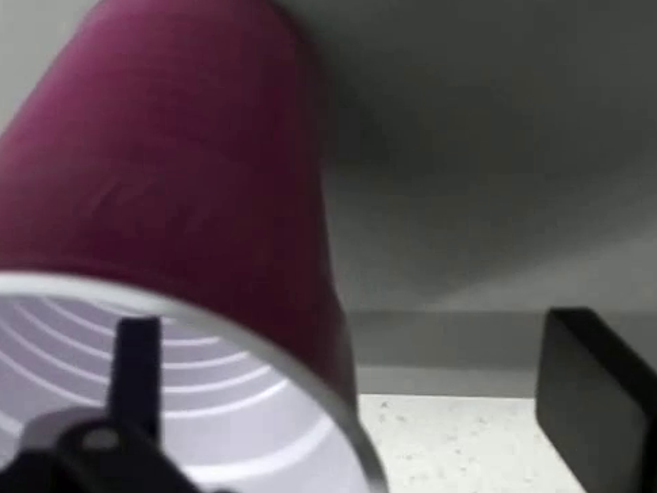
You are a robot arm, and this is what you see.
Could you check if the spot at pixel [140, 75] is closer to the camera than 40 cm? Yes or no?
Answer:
yes
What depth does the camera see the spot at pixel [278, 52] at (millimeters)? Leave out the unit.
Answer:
208
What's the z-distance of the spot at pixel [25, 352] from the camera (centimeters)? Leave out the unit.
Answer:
19.3
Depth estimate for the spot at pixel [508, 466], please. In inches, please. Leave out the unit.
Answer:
13.3
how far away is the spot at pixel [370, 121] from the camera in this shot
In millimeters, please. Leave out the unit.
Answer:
245
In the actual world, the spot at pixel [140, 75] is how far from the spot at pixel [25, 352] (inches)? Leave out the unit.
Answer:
2.4
